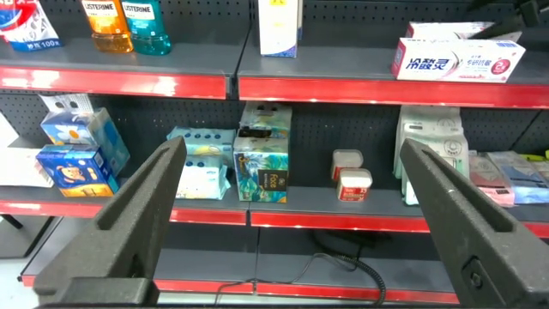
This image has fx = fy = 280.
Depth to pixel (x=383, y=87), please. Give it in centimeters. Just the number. 49.1
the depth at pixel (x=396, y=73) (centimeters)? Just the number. 49.3
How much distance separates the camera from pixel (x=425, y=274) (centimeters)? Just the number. 102.4
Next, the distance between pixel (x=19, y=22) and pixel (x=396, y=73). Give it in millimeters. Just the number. 690
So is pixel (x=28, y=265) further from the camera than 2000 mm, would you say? no
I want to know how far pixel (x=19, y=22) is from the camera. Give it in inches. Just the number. 20.0
